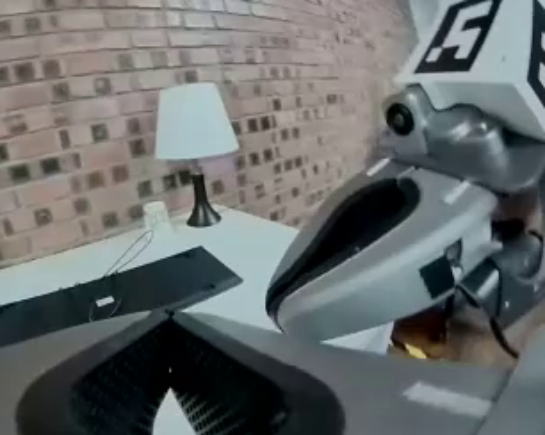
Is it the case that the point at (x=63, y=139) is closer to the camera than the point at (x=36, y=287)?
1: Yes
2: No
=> 2
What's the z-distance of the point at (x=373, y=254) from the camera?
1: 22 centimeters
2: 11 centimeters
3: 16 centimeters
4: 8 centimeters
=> 2
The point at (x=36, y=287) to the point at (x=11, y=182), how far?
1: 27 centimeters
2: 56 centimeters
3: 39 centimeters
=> 1
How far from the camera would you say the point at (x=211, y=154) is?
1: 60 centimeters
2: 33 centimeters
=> 1
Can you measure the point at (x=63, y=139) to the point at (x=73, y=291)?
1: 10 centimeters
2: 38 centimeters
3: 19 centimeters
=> 2
